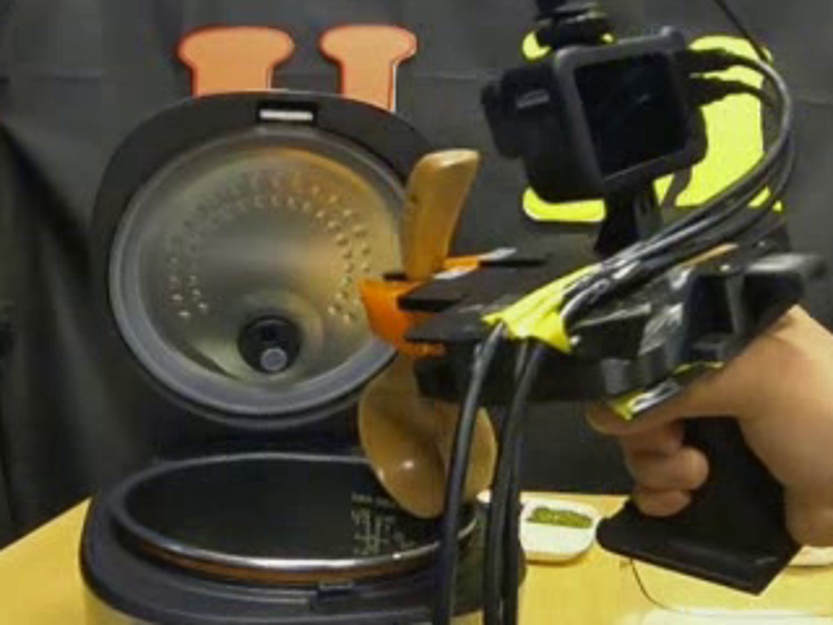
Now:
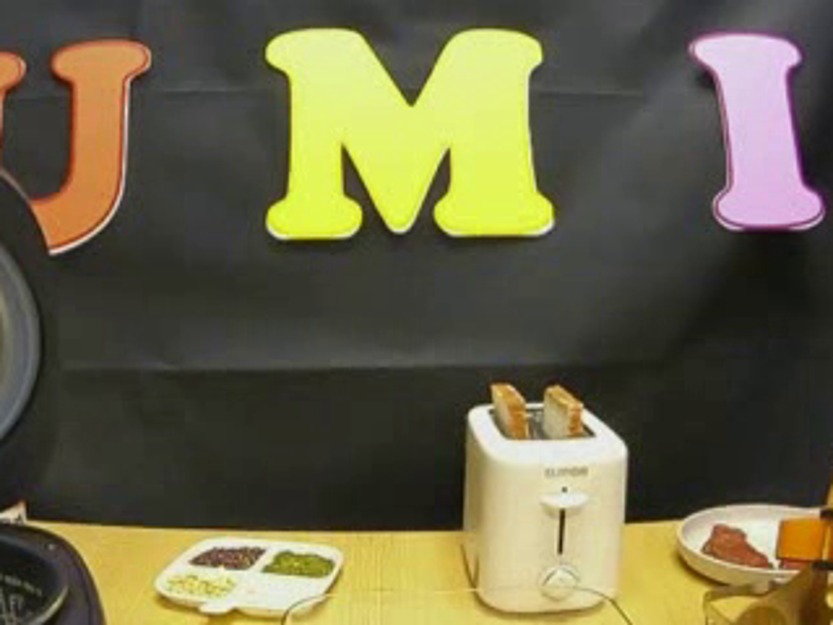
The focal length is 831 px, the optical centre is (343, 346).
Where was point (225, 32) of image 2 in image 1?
[481, 24]
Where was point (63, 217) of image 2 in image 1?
hidden
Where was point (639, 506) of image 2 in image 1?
out of view
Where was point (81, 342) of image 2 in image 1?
hidden
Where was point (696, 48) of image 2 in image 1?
out of view
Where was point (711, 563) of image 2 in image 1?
out of view
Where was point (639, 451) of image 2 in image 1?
out of view
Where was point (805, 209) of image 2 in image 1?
out of view
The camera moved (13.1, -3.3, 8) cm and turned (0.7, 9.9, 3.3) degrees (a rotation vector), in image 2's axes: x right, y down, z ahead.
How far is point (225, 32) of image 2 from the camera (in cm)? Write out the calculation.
In image 1: (481, 24)
Lens distortion: too large to triangulate
Estimated depth ≈ 94.0 cm
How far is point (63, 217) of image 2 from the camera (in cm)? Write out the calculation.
In image 1: hidden, so can't triangulate
Estimated depth ≈ 94.5 cm
